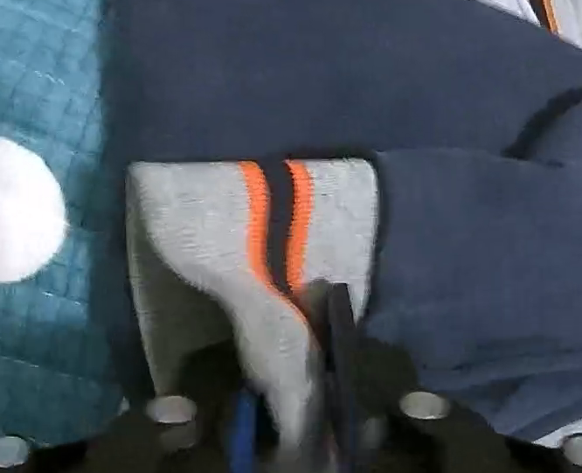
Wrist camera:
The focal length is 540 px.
Prompt: Camera distance of point (x=346, y=50)? Tell me briefly.
Response: From where the picture was taken, point (x=346, y=50) is about 6 inches away.

Prompt: Roughly how far is point (x=346, y=50) from point (x=50, y=128) in the actual scene? Tell me briefly.
Response: distance from point (x=346, y=50) to point (x=50, y=128) is roughly 4 inches

Prompt: Depth estimate for the grey cuff @ (x=251, y=222), please. Tell me briefly.
Response: The distance between the lens and the grey cuff @ (x=251, y=222) is 4 inches.

